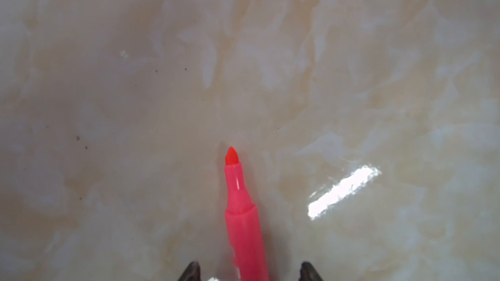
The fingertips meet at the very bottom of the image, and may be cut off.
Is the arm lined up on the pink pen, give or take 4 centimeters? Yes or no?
Yes.

